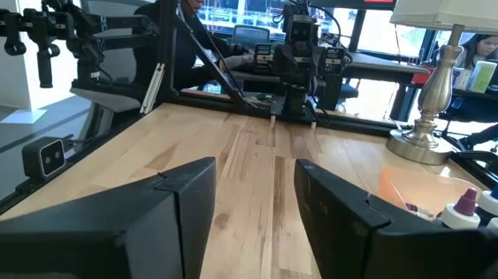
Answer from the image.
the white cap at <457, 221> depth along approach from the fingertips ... 12.4 cm.
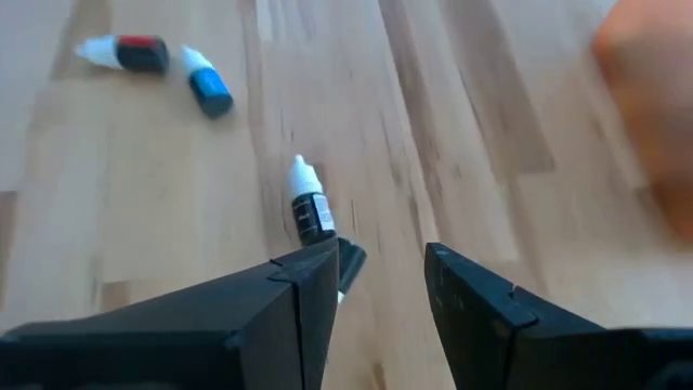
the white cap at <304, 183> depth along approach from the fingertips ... 7.9 cm.
